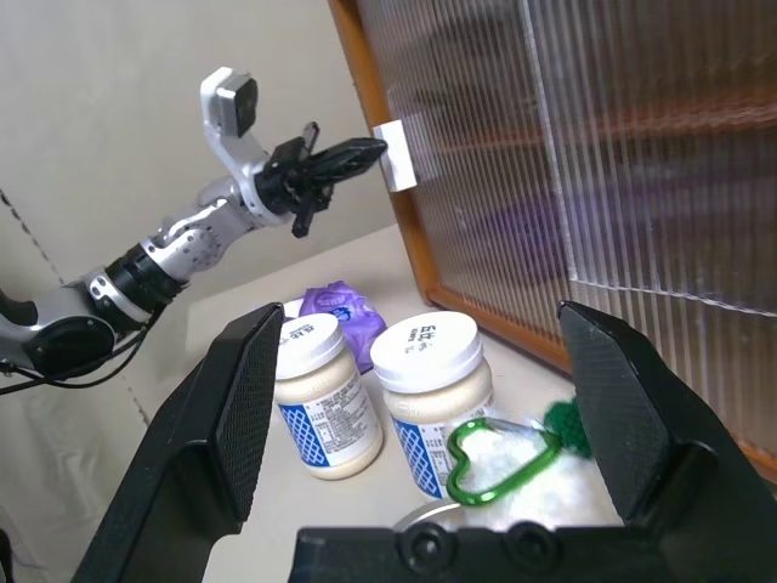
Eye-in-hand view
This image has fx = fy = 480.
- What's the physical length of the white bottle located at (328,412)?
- 10.3 centimeters
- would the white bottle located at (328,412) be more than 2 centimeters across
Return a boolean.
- true
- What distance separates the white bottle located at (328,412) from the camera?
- 28.1 centimeters
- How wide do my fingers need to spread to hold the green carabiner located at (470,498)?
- 3.1 centimeters
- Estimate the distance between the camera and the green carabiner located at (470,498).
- 14.3 centimeters
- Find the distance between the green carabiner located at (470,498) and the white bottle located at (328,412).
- 15.0 centimeters
